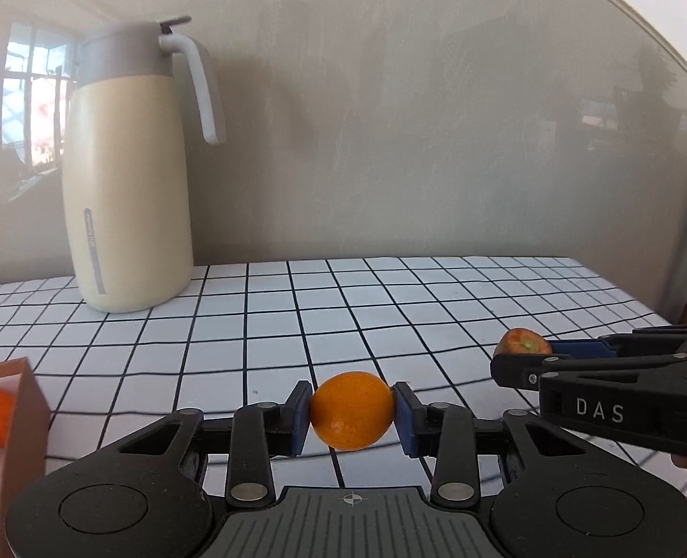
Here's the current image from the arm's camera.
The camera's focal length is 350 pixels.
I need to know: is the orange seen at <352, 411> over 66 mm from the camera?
Yes
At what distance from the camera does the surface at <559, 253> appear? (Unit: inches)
21.7 in
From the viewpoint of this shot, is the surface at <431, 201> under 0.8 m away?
Yes
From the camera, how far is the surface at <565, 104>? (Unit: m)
0.440 m
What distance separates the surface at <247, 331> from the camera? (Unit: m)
0.279 m
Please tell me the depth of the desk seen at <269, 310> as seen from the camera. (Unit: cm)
31.3 cm
